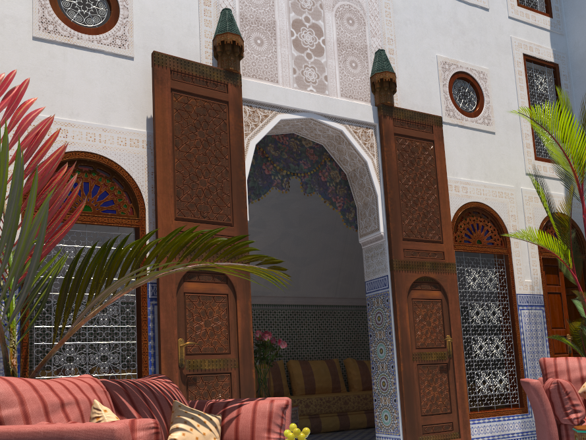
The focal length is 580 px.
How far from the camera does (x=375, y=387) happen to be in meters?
4.01

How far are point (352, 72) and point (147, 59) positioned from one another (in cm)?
150

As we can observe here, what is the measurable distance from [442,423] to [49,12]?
352cm

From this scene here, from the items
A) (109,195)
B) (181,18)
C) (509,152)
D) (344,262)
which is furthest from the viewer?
(344,262)

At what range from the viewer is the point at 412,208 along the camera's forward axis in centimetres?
420

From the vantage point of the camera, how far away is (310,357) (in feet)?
20.2

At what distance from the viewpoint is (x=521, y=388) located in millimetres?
4376

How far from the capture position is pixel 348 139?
4.16 meters

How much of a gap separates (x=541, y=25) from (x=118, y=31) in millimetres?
3895

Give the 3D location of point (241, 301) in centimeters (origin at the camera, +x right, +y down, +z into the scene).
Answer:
(-30, 48, 336)

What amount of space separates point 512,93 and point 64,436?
484 centimetres

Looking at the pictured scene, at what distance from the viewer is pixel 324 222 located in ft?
22.0

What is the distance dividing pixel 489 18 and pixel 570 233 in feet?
7.20

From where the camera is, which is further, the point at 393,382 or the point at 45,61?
the point at 393,382

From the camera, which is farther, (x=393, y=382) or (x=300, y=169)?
(x=300, y=169)

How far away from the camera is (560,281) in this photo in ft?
16.1

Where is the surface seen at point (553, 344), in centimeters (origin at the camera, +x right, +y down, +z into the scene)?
(214, 102, 470)

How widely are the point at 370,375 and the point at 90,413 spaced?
4.93 m

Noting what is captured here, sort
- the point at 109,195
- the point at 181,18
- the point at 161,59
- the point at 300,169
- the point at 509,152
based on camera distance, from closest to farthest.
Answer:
1. the point at 109,195
2. the point at 161,59
3. the point at 181,18
4. the point at 300,169
5. the point at 509,152

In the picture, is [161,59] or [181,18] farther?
[181,18]

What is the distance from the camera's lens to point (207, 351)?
317 centimetres

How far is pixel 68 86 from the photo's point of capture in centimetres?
329

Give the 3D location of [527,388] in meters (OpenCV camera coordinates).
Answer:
(1.37, 0.98, 3.32)
